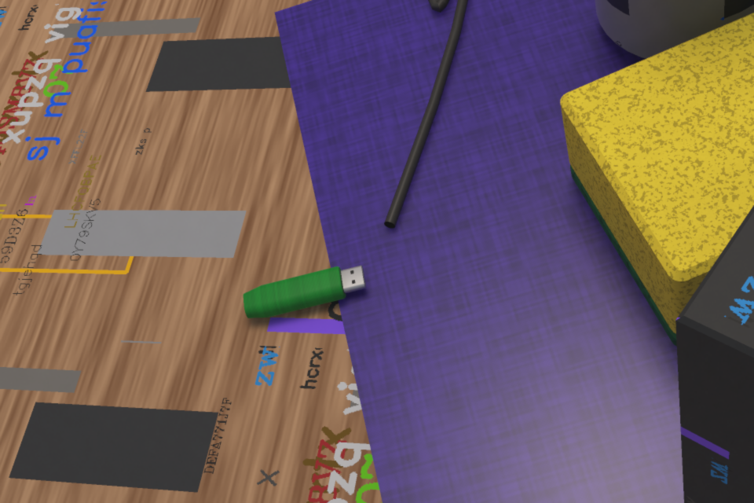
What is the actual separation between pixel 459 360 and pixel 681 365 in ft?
0.56

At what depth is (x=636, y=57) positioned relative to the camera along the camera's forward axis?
0.39 meters

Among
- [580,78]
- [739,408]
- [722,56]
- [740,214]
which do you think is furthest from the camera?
[580,78]

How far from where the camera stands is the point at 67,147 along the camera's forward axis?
431 millimetres

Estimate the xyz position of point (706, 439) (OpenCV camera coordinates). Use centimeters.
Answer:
(5.3, 3.0, 18.8)

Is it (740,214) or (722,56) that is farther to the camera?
(722,56)

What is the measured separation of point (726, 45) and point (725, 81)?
1.4cm

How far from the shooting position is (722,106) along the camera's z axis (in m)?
0.33

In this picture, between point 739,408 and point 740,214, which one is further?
point 740,214

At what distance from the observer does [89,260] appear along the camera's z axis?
0.40m

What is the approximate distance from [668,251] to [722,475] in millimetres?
116

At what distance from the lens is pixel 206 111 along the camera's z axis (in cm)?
42.4

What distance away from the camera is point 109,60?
45.2 centimetres

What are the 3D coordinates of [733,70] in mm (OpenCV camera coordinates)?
(100, -51, 331)

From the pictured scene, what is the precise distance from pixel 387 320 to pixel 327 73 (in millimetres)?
108

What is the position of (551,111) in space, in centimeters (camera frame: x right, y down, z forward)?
(5.7, -4.6, 38.7)

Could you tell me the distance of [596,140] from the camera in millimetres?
329

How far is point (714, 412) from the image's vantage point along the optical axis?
0.18 metres

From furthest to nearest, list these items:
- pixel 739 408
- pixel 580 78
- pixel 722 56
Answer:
1. pixel 580 78
2. pixel 722 56
3. pixel 739 408

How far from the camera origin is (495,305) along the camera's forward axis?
35.1 cm

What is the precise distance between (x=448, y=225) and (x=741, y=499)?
0.604 ft

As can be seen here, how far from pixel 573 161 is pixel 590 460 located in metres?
0.09

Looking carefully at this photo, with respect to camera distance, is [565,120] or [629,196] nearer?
[629,196]
